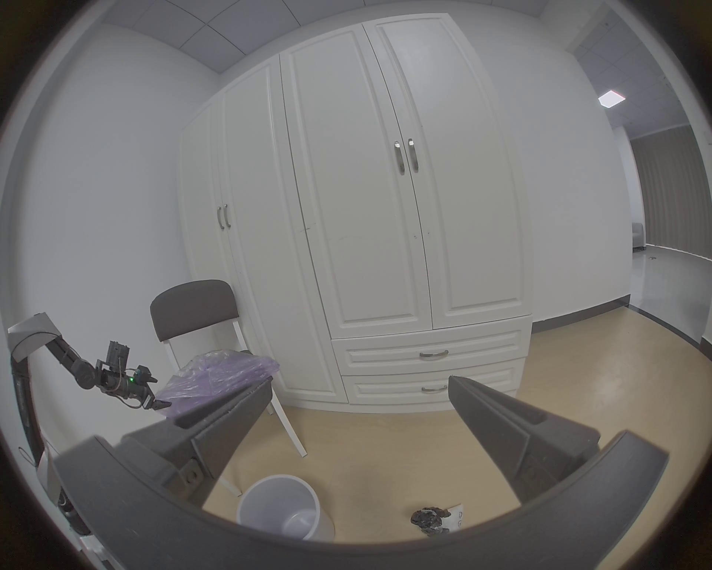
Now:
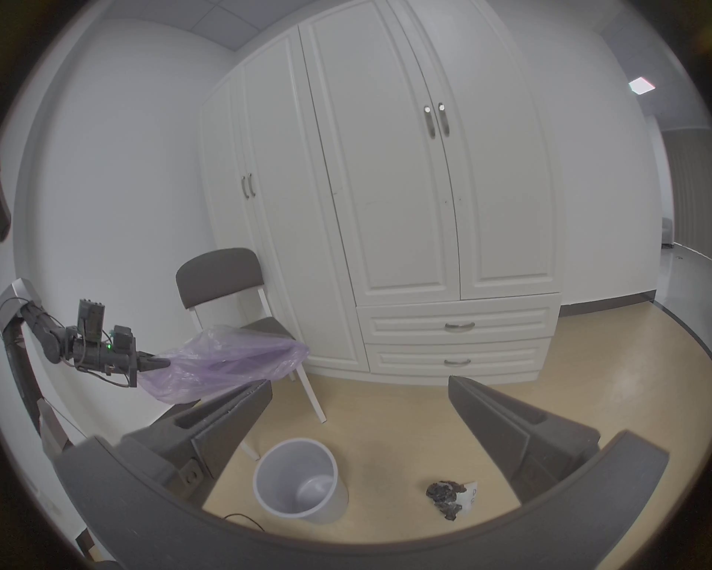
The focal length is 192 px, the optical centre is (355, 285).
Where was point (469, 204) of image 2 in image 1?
[438, 237]
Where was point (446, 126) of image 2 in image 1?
[415, 162]
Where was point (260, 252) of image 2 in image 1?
[234, 284]
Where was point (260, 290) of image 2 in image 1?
[235, 322]
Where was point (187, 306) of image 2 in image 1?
[161, 339]
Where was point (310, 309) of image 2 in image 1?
[286, 342]
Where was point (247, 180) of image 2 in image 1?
[223, 210]
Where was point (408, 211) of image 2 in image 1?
[378, 246]
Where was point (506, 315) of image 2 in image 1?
[479, 341]
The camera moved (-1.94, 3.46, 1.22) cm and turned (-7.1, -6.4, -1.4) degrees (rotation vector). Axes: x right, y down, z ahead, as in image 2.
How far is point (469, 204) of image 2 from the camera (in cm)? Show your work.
In image 1: (438, 237)
Lens distortion: too large to triangulate
Estimated depth: about 51.8 cm
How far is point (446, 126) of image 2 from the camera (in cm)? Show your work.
In image 1: (415, 162)
Lens distortion: too large to triangulate
Estimated depth: about 45.2 cm
